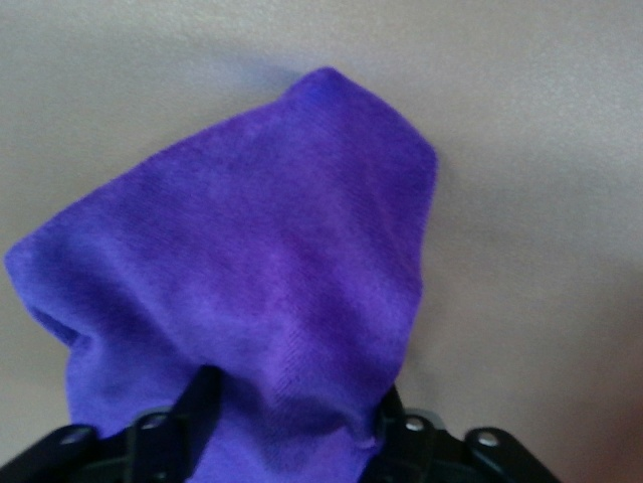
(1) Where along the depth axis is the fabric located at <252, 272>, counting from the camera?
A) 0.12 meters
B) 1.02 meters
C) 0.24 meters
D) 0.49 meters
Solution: A) 0.12 meters
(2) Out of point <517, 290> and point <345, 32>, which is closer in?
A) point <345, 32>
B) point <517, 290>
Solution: A) point <345, 32>
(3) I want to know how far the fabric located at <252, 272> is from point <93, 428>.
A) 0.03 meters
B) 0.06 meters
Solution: B) 0.06 meters
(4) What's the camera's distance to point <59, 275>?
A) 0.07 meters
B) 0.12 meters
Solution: B) 0.12 meters
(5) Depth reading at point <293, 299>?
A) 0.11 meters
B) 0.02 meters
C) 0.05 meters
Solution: A) 0.11 meters
